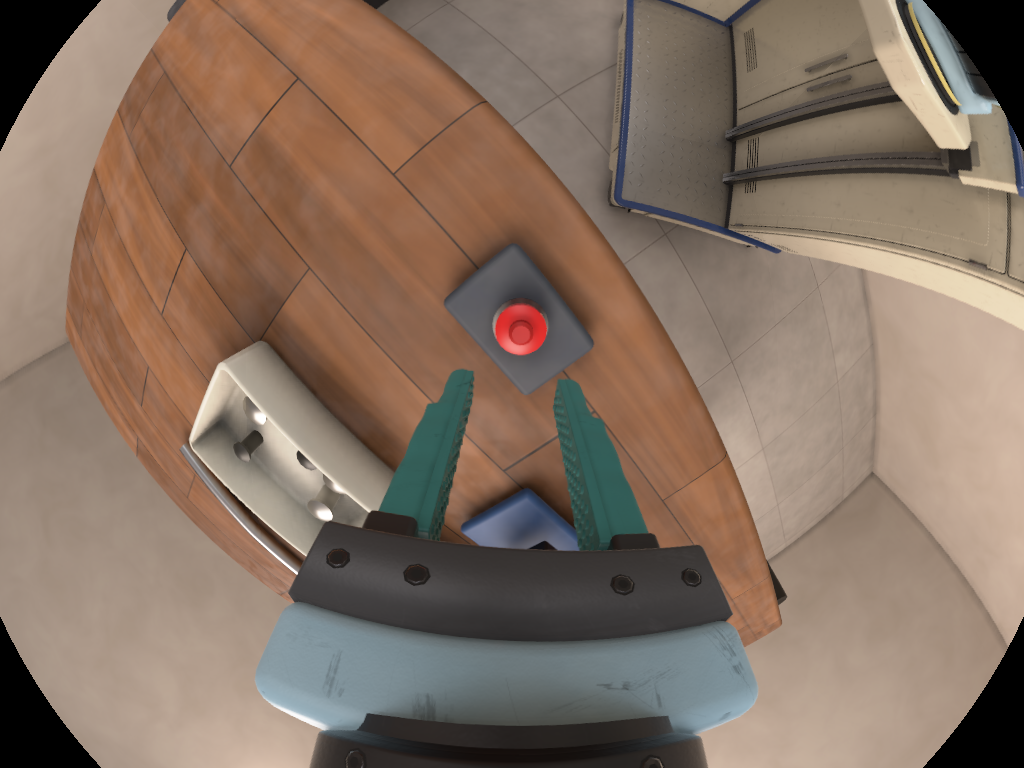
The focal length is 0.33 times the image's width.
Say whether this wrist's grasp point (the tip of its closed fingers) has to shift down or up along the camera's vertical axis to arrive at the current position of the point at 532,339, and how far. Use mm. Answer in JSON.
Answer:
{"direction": "up", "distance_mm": 28}

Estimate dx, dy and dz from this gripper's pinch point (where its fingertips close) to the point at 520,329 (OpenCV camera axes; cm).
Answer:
(0.3, -3.3, 1.6)

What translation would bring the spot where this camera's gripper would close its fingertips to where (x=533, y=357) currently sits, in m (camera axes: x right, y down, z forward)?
(0.012, -0.020, 0.046)

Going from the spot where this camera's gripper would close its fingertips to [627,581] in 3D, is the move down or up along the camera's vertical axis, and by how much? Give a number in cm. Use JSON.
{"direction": "down", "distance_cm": 3.3}

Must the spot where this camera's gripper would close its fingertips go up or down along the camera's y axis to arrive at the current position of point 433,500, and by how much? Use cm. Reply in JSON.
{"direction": "down", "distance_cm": 2.7}

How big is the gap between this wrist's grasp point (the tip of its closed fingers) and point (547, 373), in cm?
5.6

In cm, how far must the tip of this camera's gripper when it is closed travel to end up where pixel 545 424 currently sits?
9.5

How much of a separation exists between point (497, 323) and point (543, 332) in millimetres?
27

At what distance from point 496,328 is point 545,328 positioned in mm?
28

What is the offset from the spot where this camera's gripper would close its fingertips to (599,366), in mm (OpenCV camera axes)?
(61, -15, 67)

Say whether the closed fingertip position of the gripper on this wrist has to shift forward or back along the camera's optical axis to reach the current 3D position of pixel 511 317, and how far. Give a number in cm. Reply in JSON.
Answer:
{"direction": "forward", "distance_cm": 1.9}

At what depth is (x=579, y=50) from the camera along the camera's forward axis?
2.216ft

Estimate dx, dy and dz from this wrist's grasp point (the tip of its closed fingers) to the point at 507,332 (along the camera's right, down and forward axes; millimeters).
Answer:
(-4, -32, 23)

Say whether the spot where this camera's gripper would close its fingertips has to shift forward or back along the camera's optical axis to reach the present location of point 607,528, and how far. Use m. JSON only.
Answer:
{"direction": "back", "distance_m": 0.090}

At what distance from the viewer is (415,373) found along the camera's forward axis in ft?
0.785

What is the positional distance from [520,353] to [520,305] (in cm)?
2.9

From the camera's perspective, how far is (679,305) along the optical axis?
1.022 metres

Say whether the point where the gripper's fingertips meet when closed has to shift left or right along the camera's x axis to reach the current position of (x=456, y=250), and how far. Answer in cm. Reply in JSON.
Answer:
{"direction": "left", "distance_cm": 3.7}

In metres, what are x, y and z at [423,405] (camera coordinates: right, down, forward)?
(-0.067, 0.016, 0.250)

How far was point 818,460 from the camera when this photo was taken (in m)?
1.321
